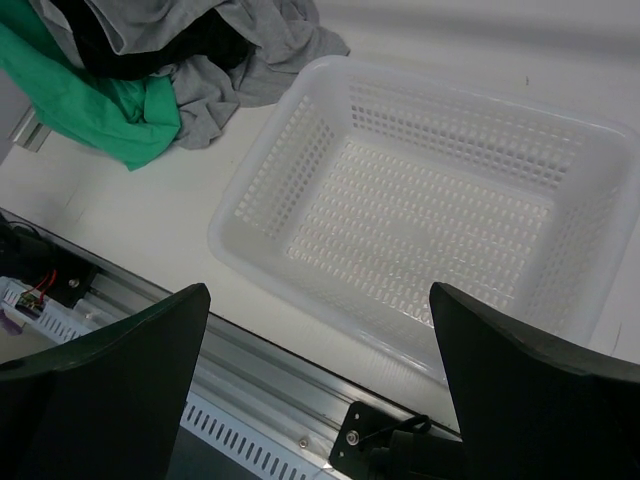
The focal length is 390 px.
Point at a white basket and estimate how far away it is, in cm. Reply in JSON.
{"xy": [387, 182], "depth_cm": 48.4}
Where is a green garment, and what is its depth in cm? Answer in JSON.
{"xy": [125, 119], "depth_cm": 57.1}
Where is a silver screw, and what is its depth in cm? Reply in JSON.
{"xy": [352, 437], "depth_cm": 39.6}
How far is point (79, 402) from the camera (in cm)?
7.2
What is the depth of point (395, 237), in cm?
46.0
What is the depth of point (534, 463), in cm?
7.9
